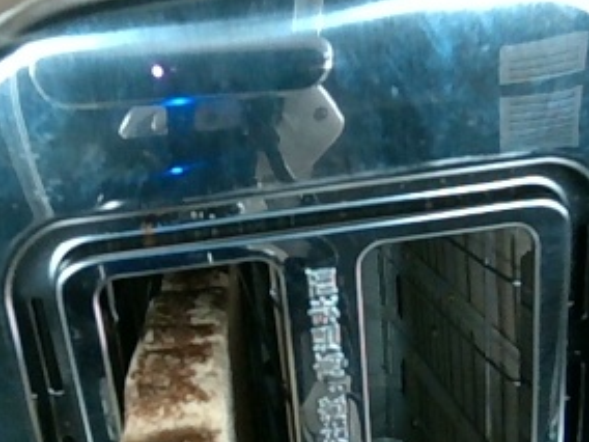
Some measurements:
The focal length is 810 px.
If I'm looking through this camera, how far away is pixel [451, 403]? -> Pixel [451, 403] sits 23.8 centimetres from the camera.
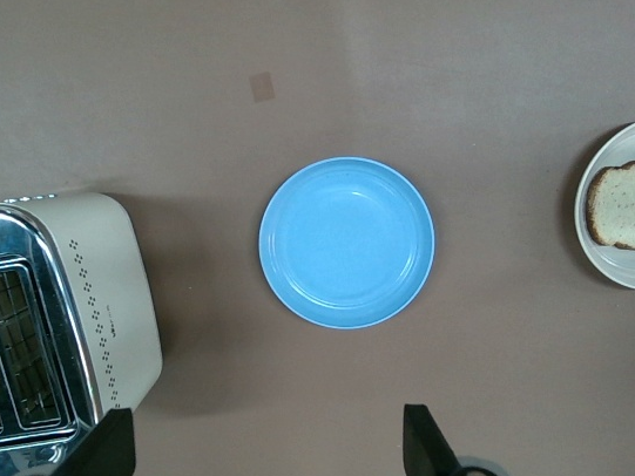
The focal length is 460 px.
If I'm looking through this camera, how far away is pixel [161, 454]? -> Pixel [161, 454] sits 58.3 centimetres from the camera.
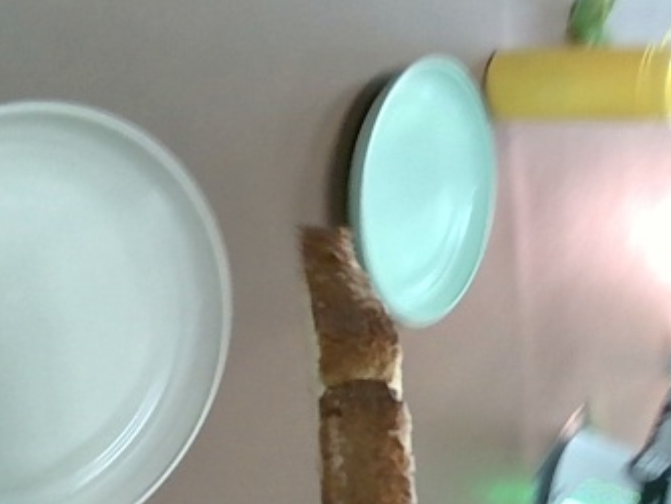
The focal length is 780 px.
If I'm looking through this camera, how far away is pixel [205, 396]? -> Pixel [205, 396] sits 42.6 centimetres from the camera.
